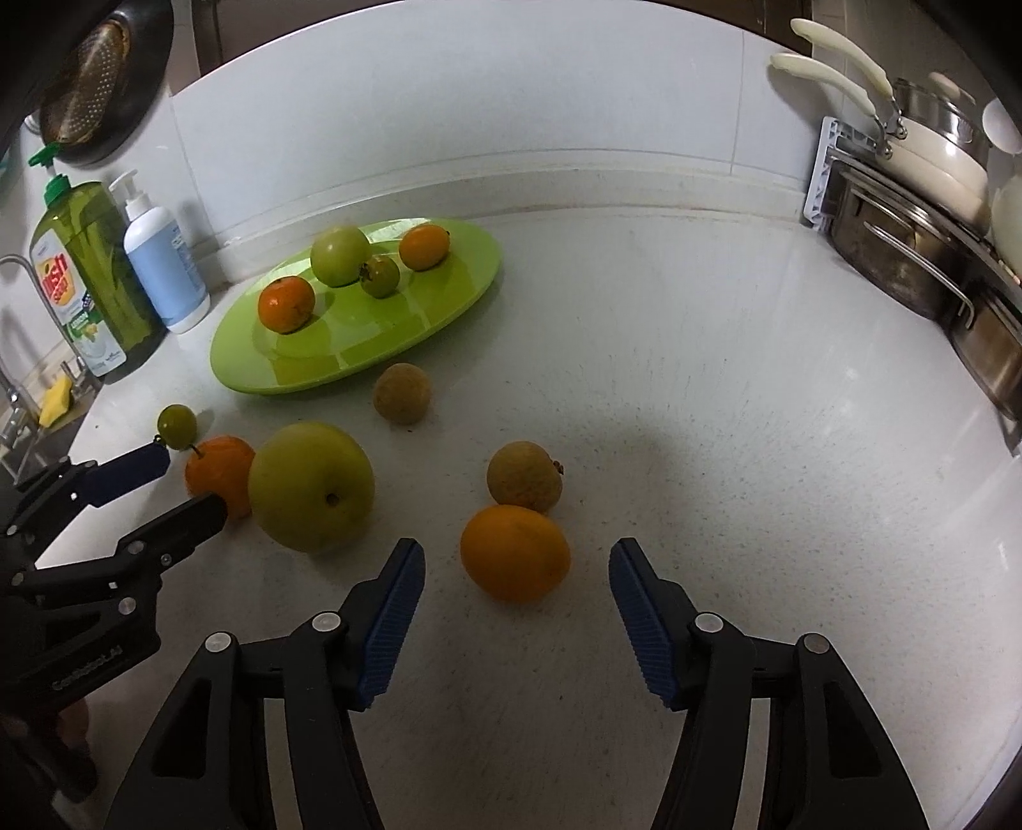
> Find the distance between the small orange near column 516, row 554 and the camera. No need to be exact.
Along the camera's viewing axis, the small orange near column 516, row 554 is 11 cm out.
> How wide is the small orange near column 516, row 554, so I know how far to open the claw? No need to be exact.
The small orange near column 516, row 554 is roughly 3 cm across.
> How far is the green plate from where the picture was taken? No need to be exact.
The camera depth at the green plate is 23 cm.
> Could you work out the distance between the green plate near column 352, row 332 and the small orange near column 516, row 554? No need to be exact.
Measured in 3D, the distance from the green plate near column 352, row 332 to the small orange near column 516, row 554 is 19 cm.
